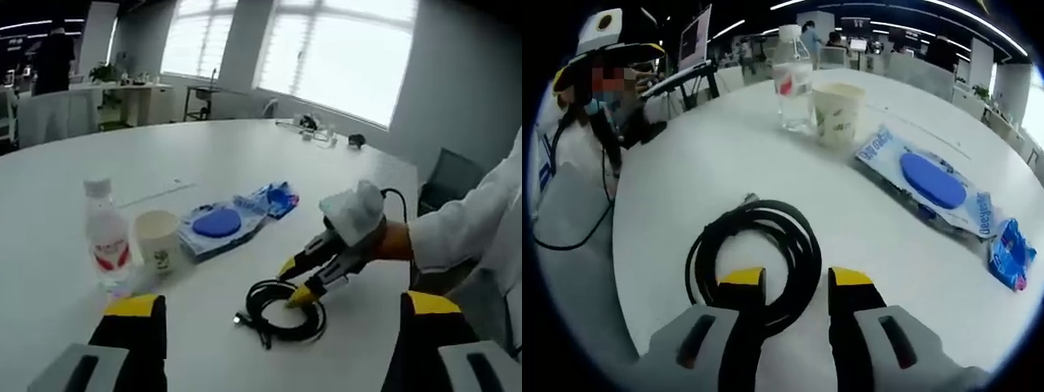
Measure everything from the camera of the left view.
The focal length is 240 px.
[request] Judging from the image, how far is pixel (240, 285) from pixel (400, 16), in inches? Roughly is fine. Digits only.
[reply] 107
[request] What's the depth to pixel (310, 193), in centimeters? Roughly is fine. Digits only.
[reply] 72
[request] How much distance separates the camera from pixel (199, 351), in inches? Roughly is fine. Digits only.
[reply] 10
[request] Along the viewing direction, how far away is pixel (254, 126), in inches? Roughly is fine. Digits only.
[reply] 57
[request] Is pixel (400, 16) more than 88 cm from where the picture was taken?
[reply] yes
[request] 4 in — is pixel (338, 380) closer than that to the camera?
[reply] no
